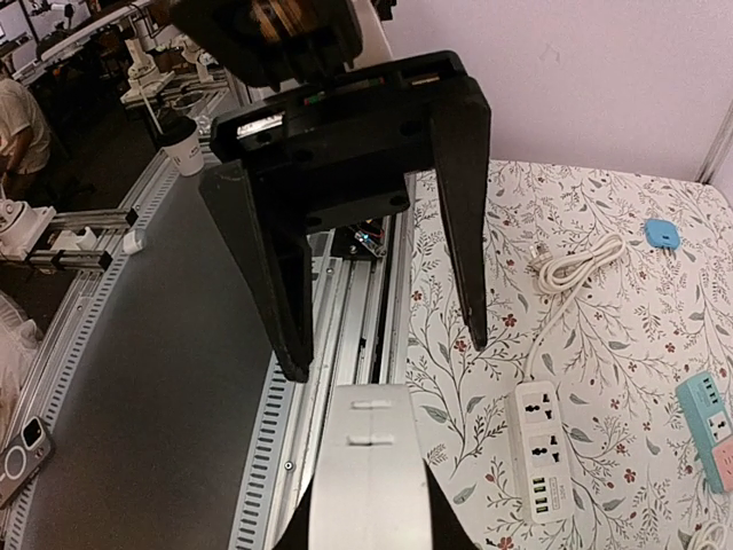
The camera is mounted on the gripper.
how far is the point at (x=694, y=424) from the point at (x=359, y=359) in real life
Around 450 millimeters

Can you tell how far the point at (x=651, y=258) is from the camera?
Around 524 millimeters

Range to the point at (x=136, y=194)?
Around 740 millimeters

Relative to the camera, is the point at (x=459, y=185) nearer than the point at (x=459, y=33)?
Yes

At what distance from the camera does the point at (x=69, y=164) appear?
Around 2503 millimeters

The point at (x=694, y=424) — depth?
Around 347 millimeters

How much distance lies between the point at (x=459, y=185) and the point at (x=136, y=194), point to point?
Around 834 millimeters

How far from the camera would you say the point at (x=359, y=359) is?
Around 474 millimeters

